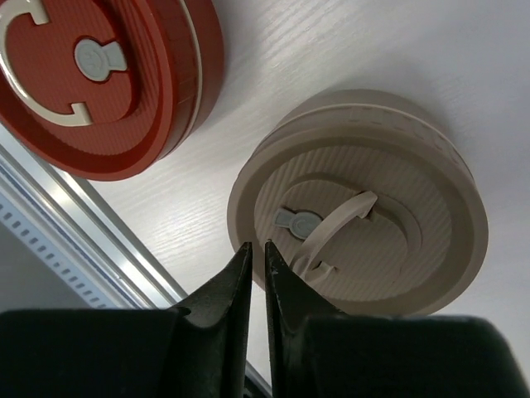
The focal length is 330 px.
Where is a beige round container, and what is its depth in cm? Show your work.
Position in the image: (359, 188)
Opposite edges: (245, 165), (487, 239)
Size in pixels = √((487 - 245)² + (239 - 165)²) = 253 px
Real size ≈ 10.5 cm
Depth = focal length × real size / size in pixels = 330 × 10.5 / 253 = 13.7 cm
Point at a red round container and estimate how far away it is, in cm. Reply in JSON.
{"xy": [109, 82], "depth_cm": 13.9}
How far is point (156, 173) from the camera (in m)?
0.239
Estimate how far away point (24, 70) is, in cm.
14.8
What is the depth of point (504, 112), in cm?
15.5
